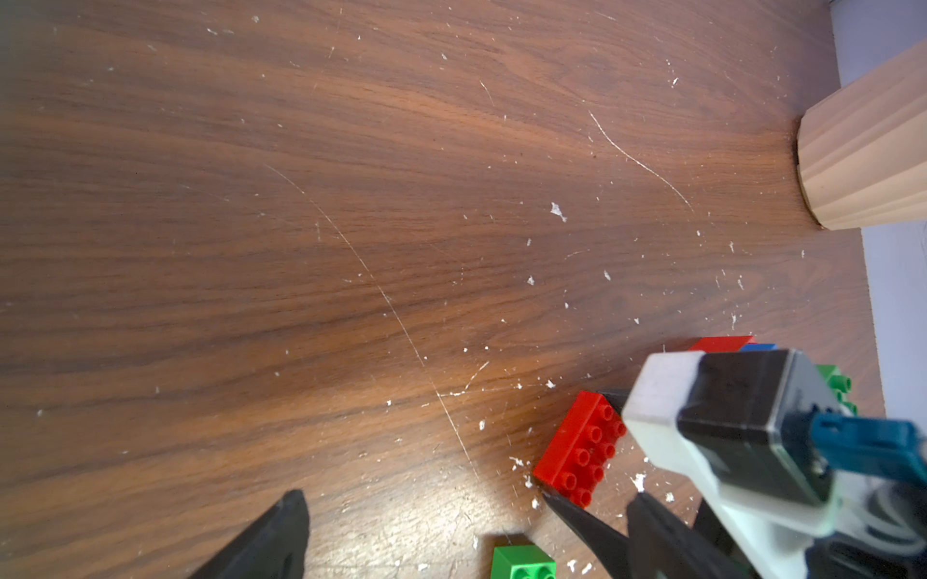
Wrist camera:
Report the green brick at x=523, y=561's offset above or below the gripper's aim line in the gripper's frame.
11.4 cm down
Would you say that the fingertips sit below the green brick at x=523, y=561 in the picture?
No
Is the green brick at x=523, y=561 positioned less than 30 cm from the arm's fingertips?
Yes
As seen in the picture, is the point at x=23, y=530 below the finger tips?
Yes
